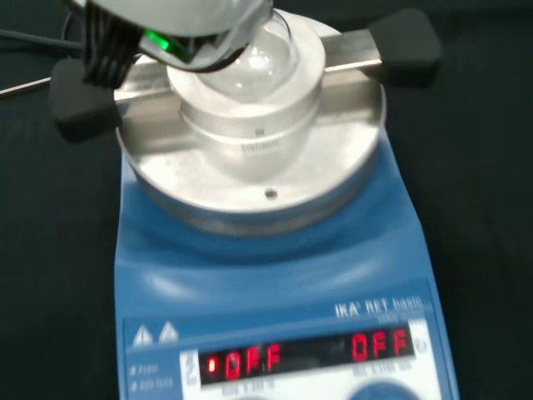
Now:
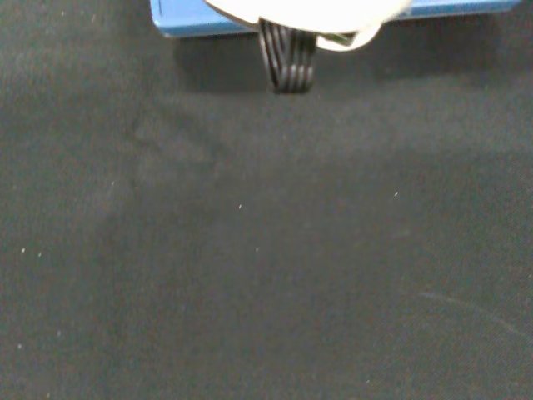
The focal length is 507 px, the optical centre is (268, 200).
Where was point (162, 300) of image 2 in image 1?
out of view
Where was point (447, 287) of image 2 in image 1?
out of view
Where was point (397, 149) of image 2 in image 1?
out of view
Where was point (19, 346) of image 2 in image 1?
out of view
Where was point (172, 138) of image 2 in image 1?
out of view
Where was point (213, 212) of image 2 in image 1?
out of view
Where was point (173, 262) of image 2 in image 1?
out of view
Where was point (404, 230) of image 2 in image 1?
out of view
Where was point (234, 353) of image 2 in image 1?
out of view
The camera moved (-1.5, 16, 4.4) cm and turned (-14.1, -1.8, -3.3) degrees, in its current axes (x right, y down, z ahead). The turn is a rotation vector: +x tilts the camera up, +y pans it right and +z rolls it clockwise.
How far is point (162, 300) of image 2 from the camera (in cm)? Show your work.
In image 1: out of view, so can't triangulate
Estimated depth ≈ 20.1 cm
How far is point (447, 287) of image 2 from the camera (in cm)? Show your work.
In image 1: out of view, so can't triangulate
Estimated depth ≈ 20.1 cm
